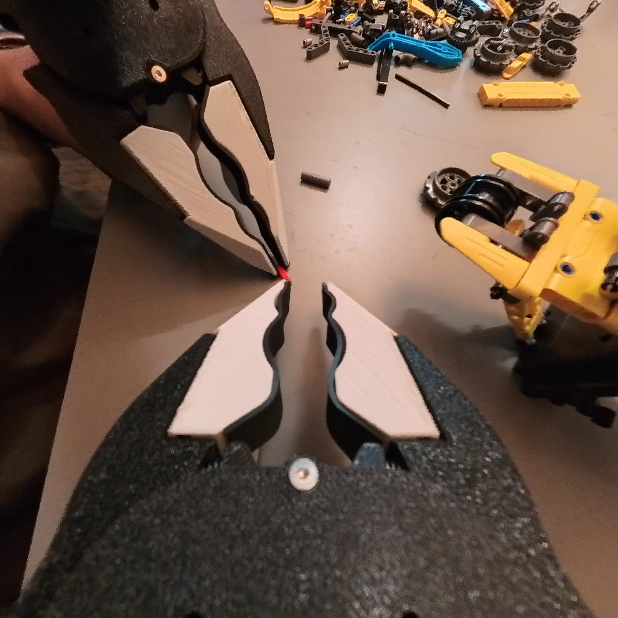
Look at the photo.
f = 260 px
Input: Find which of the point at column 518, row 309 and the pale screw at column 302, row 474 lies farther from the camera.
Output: point at column 518, row 309
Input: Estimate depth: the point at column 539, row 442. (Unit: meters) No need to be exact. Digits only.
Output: 0.15
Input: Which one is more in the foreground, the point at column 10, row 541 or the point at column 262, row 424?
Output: point at column 262, row 424
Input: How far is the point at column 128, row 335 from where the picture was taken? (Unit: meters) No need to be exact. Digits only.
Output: 0.17
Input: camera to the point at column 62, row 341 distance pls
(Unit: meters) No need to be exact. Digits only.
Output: 0.17
